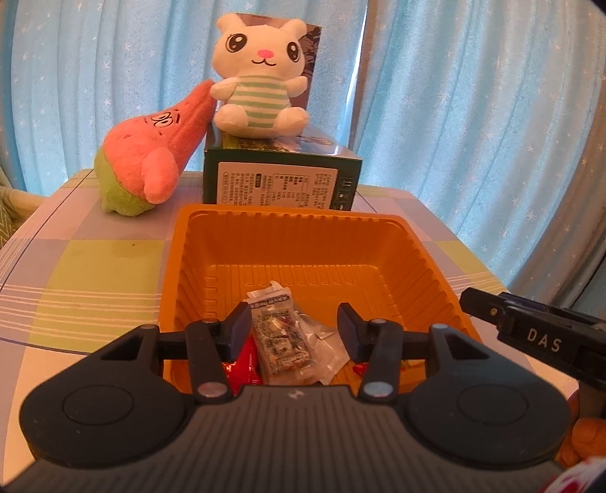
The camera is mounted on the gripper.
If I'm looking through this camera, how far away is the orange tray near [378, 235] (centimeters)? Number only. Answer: 34.9
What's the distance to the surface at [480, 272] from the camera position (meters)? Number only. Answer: 0.418
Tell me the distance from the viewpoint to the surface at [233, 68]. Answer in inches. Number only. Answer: 11.7
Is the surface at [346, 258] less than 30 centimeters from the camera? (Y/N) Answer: N.
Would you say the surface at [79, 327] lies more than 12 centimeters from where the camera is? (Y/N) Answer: Y.
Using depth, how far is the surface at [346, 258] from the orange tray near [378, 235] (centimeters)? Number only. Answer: 5.1
